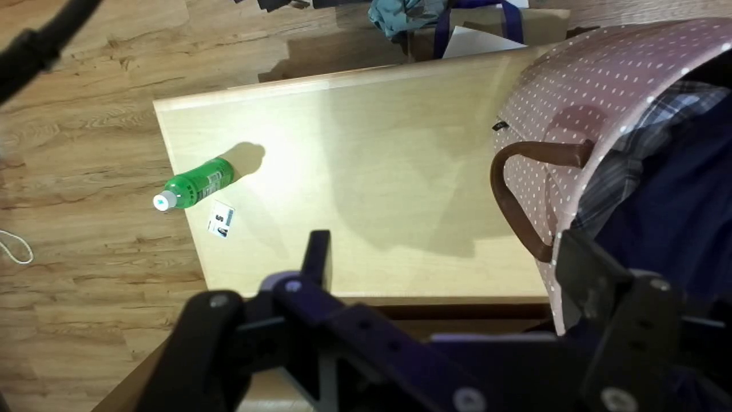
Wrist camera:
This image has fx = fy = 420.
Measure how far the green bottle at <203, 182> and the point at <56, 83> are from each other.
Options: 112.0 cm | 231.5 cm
112.0 cm
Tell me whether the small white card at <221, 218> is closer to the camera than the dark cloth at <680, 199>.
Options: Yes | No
No
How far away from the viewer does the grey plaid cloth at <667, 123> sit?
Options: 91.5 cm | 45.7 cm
45.7 cm
